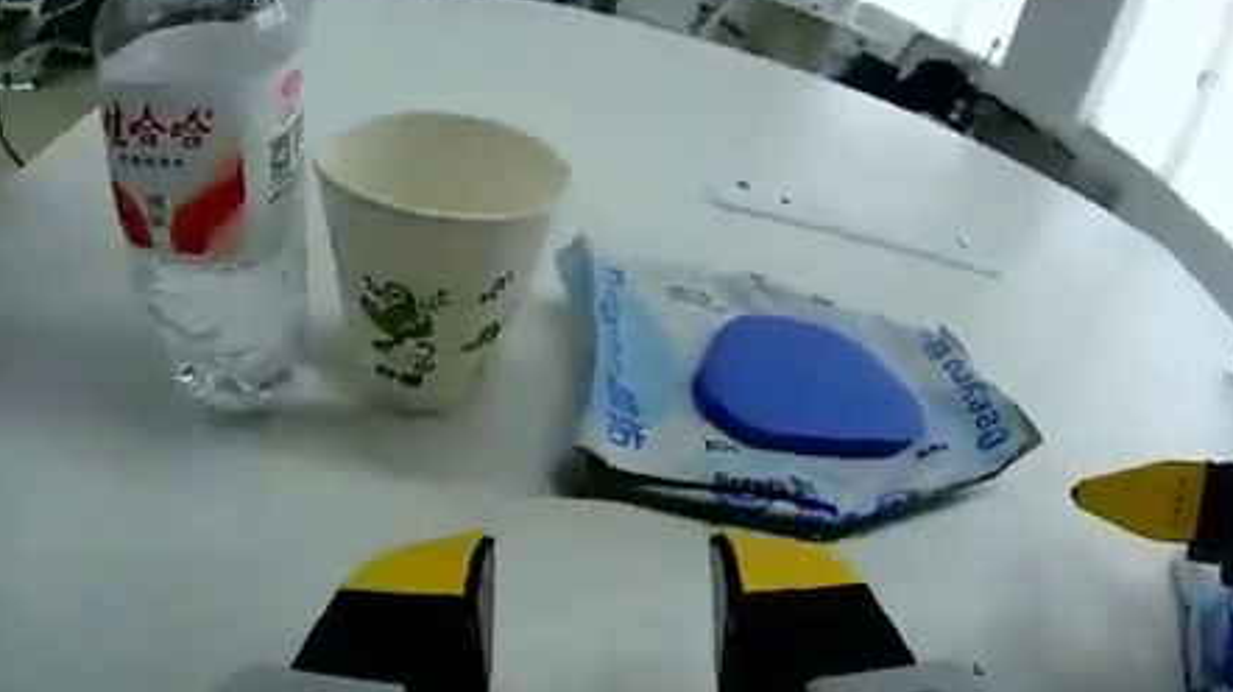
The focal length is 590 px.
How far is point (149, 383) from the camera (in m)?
0.165
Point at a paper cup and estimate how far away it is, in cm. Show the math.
Location: (481, 179)
Endpoints: (431, 113), (479, 368)
Size in pixels = √((479 - 431)² + (368 - 113)²) = 259 px
Physical size ≈ 8.6 cm
Distance = focal length × physical size / size in pixels = 590 × 8.6 / 259 = 19.6 cm
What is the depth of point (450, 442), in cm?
18.6
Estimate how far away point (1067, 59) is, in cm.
201.6
